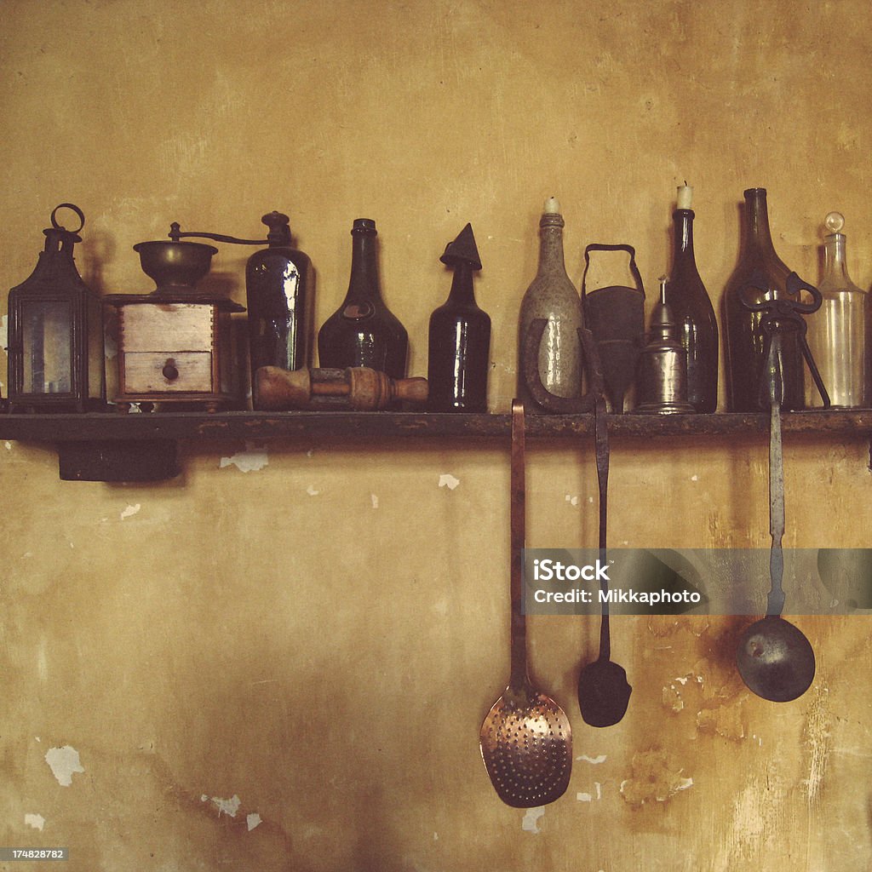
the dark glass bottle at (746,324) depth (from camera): 1.124 metres
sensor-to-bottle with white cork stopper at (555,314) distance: 1.098 metres
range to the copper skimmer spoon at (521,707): 1.124 metres
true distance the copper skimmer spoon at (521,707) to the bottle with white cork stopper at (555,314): 0.533 metres
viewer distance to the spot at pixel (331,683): 1.181 metres
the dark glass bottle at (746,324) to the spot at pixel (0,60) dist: 1.111 metres
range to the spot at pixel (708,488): 1.189 metres
